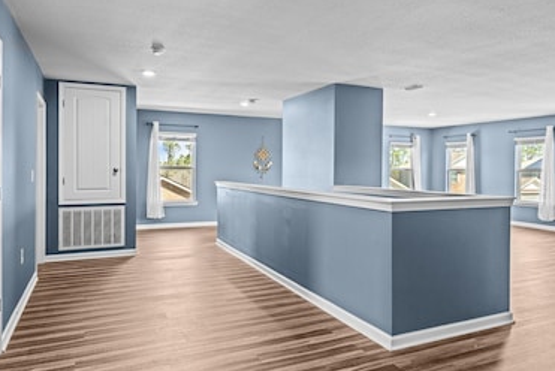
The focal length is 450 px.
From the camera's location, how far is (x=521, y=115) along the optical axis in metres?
8.99

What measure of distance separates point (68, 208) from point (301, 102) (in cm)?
356

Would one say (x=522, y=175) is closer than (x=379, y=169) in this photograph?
No

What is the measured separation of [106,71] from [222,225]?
2.85m

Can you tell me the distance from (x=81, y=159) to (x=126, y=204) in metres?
0.84

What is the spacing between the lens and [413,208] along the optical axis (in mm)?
3180

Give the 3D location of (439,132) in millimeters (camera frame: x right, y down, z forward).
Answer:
(4204, -1388, 11558)

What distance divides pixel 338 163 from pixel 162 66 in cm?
256

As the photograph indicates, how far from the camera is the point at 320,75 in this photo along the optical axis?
542 centimetres

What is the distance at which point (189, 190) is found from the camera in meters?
9.50

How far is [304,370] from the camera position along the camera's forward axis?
2.79 m

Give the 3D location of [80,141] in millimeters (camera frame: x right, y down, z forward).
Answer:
(-2534, -578, 5961)

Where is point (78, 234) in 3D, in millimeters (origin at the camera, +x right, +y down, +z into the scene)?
(-2599, 628, 6117)

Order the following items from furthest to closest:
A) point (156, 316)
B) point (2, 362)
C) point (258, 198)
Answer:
point (258, 198), point (156, 316), point (2, 362)

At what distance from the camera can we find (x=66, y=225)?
6032mm

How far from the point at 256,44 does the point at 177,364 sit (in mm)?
2734

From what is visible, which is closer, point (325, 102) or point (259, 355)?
point (259, 355)

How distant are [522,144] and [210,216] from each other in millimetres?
6785

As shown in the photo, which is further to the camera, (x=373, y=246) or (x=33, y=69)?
(x=33, y=69)

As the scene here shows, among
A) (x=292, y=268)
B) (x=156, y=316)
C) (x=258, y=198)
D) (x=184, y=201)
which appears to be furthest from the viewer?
(x=184, y=201)

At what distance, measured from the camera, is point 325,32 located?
374cm

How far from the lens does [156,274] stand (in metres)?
5.30

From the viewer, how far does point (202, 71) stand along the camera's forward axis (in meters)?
5.31
